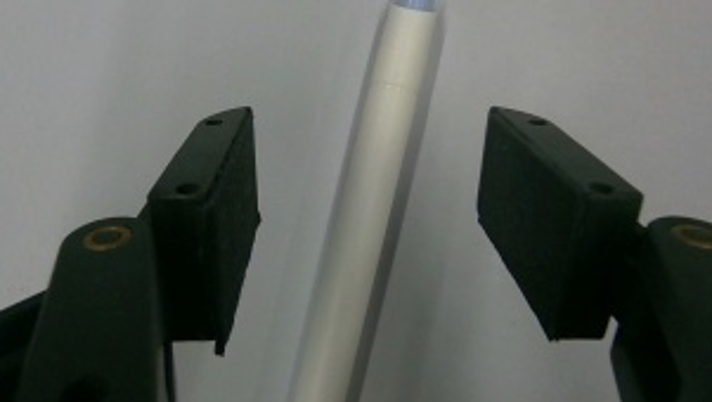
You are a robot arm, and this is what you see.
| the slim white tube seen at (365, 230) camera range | 13 centimeters |
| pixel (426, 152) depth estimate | 14 centimeters |
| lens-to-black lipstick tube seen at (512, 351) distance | No black lipstick tube in this image |
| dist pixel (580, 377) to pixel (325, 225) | 8 centimeters |
